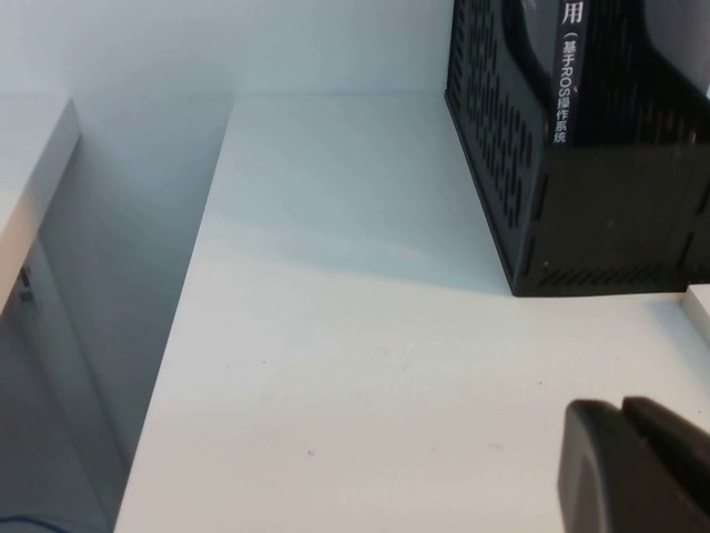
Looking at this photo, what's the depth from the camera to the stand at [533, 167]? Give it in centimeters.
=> Estimated at 35.9 centimeters.
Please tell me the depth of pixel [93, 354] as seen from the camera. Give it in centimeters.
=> Maybe 82.6 centimeters.
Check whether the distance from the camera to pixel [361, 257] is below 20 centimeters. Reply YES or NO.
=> NO
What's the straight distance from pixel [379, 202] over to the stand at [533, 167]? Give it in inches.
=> ~5.6 inches
